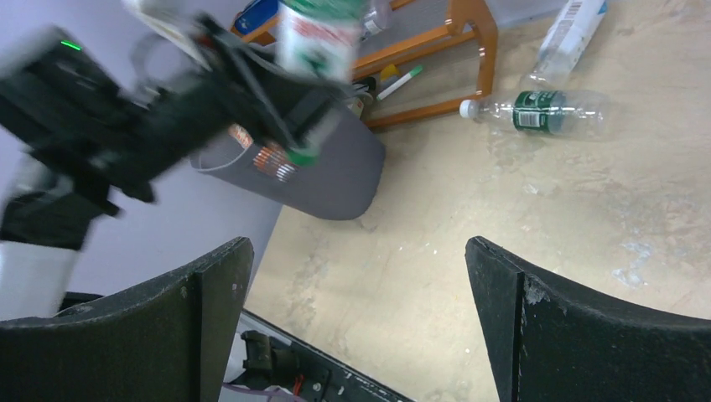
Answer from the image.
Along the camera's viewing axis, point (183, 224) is 818 mm out.
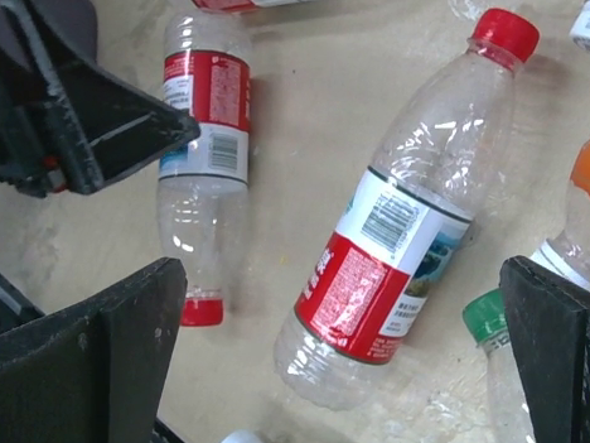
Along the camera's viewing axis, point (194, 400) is 431 mm out.
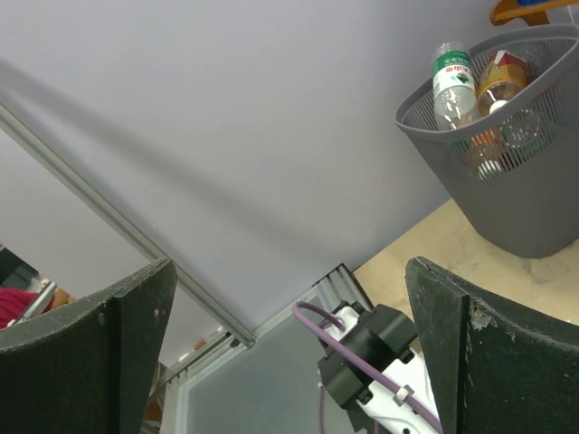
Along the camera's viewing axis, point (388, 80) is 833 mm out.
